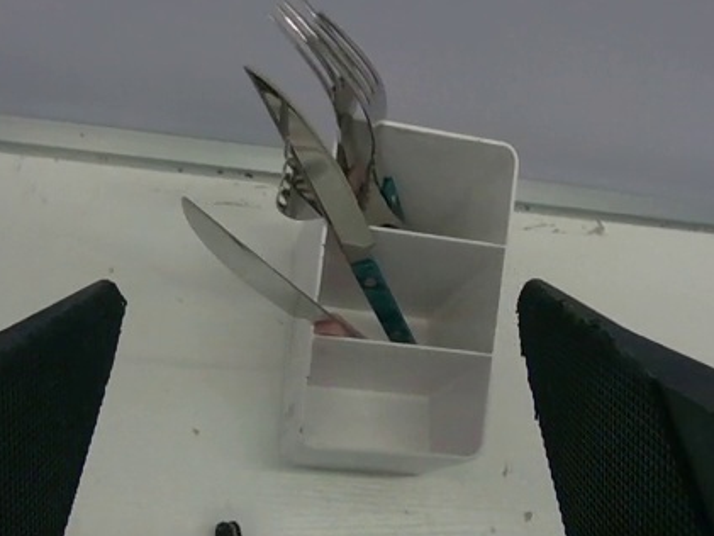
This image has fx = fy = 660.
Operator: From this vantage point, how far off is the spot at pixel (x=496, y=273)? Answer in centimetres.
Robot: About 34.0 cm.
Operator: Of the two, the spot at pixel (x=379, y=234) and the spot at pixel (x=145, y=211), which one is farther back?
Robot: The spot at pixel (x=145, y=211).
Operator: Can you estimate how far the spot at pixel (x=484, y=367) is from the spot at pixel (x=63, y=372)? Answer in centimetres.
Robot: About 24.8 cm.
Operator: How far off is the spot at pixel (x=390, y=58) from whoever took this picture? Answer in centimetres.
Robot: About 39.7 cm.
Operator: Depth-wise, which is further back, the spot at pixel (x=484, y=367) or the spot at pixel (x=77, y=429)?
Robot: The spot at pixel (x=484, y=367).
